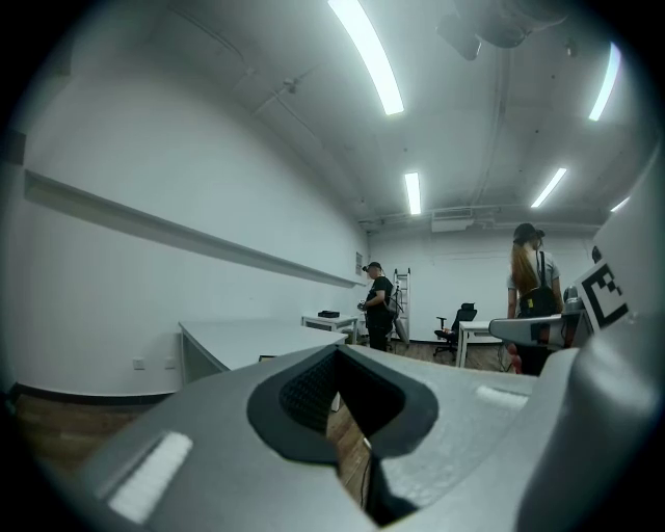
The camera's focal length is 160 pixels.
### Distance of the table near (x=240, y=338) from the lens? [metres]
0.87 m from the camera.

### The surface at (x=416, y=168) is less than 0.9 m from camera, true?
no

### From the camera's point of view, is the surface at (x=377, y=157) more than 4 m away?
no

